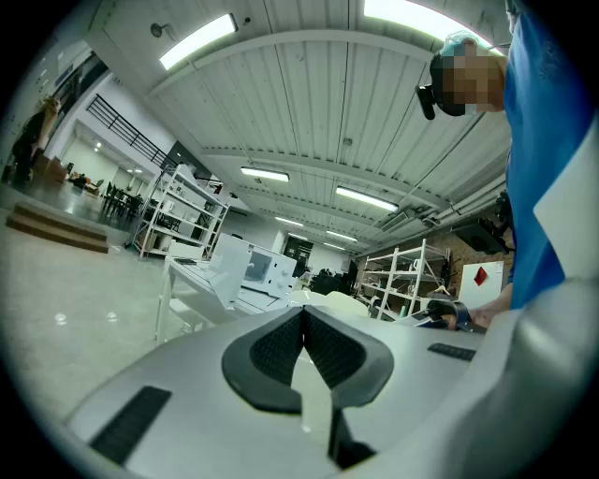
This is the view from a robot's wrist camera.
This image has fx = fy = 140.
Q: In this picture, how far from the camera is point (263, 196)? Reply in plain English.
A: Looks like 4.53 m.
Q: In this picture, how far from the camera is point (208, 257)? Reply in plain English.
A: Looks like 3.70 m.
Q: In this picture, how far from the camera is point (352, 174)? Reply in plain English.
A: Looks like 2.23 m.
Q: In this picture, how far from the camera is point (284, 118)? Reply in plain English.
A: Looks like 1.72 m.
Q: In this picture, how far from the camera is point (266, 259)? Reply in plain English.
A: Looks like 0.82 m.
